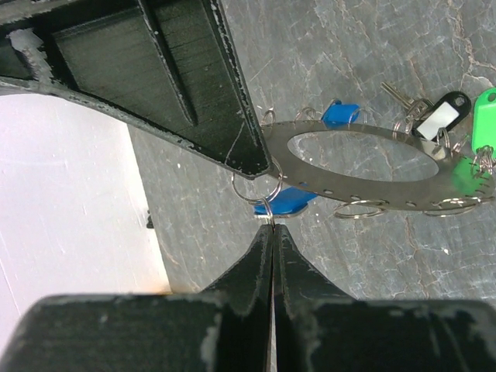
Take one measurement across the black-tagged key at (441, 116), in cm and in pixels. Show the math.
Actual size ≈ 2.0 cm
Endpoints: (432, 107), (452, 127)
Size in pixels = √((452 - 432)² + (127 - 107)²) = 28 px
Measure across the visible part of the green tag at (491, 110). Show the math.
Actual size ≈ 3.9 cm
Endpoints: (489, 145), (494, 87)
Size in pixels = √((494 - 489)² + (145 - 87)²) = 58 px
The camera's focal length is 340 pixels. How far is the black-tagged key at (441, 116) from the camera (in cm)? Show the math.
Depth = focal length · actual size / size in pixels = 340 · 2.0 / 28 = 24.3 cm
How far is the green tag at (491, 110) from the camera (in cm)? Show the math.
Depth = focal length · actual size / size in pixels = 340 · 3.9 / 58 = 22.9 cm
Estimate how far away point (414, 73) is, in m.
0.26
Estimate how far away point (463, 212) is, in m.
0.26
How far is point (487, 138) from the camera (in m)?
0.23
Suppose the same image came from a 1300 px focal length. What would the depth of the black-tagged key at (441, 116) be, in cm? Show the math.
Depth = focal length · actual size / size in pixels = 1300 · 2.0 / 28 = 92.9 cm
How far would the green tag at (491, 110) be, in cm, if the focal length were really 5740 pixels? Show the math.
Depth = focal length · actual size / size in pixels = 5740 · 3.9 / 58 = 386.0 cm
